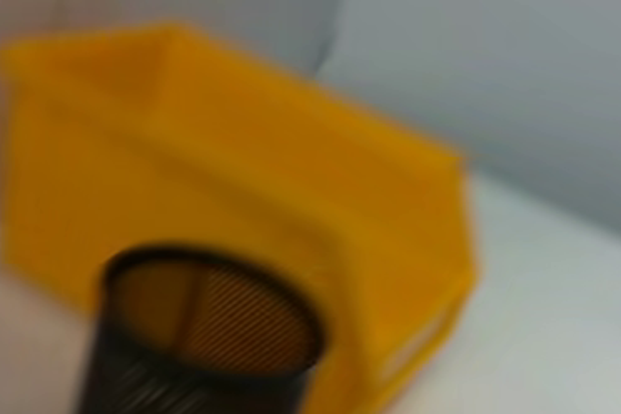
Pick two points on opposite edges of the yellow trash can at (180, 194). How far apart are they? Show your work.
Real span ≈ 24.2 cm
Opposite edges: (12, 110), (449, 329)
Apparent span = √((449 − 12)² + (329 − 110)²) = 489 px
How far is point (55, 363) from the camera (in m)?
0.467
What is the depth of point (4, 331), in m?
0.477
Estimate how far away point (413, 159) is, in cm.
52.4
